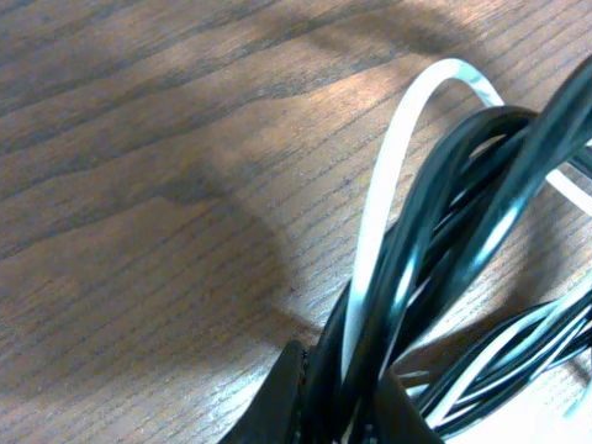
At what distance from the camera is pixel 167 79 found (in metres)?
0.123

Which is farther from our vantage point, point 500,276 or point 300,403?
point 500,276

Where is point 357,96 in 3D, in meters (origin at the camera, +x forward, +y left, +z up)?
(0.129, -0.020, 0.041)

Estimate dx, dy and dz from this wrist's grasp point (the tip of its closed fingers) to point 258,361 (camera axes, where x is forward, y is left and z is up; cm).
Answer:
(3.0, 1.9, -0.9)

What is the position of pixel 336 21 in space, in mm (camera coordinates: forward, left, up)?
(128, -13, 65)

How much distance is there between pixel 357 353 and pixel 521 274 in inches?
3.46

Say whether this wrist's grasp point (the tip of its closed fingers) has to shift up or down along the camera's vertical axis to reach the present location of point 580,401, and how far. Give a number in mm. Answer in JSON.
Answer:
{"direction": "down", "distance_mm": 31}

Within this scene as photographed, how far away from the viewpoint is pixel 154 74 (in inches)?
4.83

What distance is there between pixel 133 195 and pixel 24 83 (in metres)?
0.043

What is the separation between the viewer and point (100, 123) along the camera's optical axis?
121 millimetres

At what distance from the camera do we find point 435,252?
80mm

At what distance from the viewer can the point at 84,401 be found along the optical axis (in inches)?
4.73

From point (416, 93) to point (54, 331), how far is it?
13.1cm

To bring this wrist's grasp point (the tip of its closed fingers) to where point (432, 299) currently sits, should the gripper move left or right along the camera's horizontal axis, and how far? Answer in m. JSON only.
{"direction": "right", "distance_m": 0.020}

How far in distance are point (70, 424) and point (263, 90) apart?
113mm

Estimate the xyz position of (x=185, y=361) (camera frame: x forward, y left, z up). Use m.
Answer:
(0.123, 0.033, -0.042)

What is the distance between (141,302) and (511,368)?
11.9 cm

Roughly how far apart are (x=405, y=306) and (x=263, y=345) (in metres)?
0.063

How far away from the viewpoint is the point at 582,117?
0.071 meters

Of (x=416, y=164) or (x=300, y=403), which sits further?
(x=416, y=164)

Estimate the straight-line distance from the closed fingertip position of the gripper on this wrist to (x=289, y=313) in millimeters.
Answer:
33

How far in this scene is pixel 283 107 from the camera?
126 mm

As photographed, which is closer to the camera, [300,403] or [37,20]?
[300,403]

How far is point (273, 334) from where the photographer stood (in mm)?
126

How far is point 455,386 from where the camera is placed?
123 mm
